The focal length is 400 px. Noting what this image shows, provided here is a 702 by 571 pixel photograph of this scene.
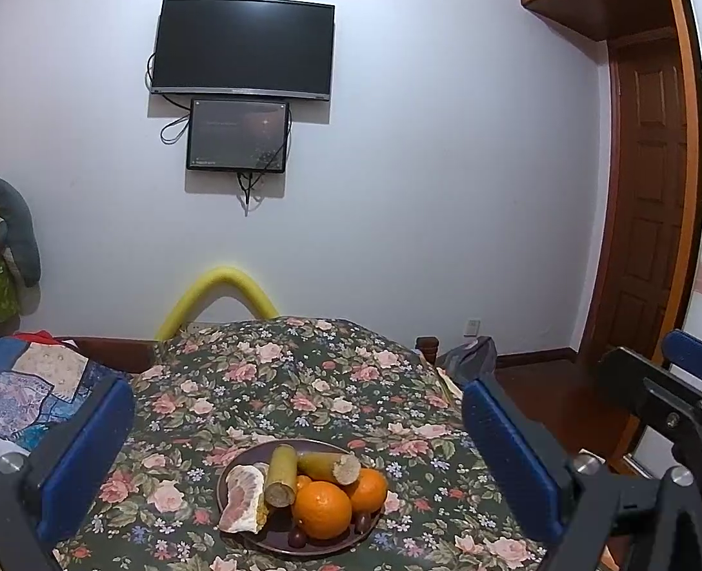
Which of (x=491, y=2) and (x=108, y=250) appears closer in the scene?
(x=108, y=250)

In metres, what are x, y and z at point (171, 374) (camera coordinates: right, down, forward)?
(-0.363, 0.189, 0.744)

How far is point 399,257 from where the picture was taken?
183.3 centimetres

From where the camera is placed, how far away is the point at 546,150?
1897 millimetres

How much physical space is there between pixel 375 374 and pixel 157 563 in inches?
23.34

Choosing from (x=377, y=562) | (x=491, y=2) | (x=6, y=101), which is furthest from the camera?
(x=491, y=2)

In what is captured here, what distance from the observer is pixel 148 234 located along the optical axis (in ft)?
4.92

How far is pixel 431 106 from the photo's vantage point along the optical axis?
1.67m

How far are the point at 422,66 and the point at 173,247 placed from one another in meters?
1.38

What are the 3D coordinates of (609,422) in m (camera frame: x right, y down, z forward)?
(1.351, 0.707, 1.639)

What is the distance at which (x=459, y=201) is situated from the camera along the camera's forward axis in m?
1.84

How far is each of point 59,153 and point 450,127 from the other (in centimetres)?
177.0

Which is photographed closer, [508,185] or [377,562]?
[377,562]

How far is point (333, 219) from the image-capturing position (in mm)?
1699

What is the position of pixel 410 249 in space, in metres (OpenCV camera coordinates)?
(0.280, -0.165, 1.837)

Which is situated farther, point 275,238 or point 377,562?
point 275,238

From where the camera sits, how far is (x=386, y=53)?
155.4 centimetres

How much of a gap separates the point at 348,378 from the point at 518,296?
5.306 ft

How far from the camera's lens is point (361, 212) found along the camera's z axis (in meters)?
1.72

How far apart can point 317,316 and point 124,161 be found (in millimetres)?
1095

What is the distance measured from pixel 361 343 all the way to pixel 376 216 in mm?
942

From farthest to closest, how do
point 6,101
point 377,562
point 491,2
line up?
point 491,2 > point 6,101 > point 377,562

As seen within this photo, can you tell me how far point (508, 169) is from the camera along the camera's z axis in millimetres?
1864
